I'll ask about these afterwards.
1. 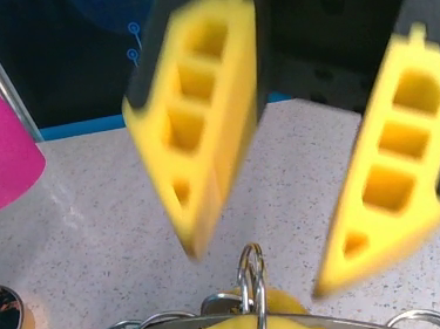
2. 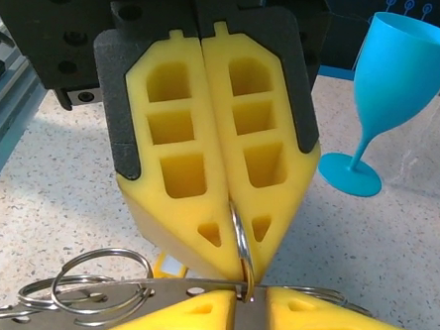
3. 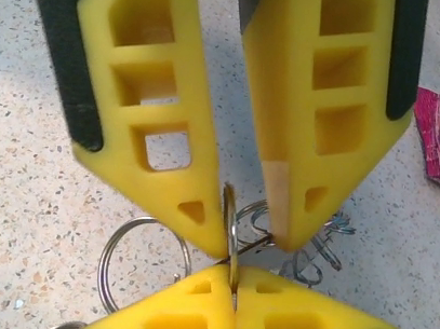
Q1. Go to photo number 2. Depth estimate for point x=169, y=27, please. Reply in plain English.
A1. 103 millimetres or so.

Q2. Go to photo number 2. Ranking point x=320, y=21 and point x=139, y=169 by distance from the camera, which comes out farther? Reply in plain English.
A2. Point x=320, y=21 is deeper.

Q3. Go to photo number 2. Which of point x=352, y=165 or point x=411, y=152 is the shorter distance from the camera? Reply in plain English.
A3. It's point x=352, y=165.

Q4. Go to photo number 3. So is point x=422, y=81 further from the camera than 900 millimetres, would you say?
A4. Nope.

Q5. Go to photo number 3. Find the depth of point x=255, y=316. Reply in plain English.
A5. Approximately 70 millimetres.

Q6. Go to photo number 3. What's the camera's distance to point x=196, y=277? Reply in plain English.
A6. It's roughly 85 millimetres from the lens.

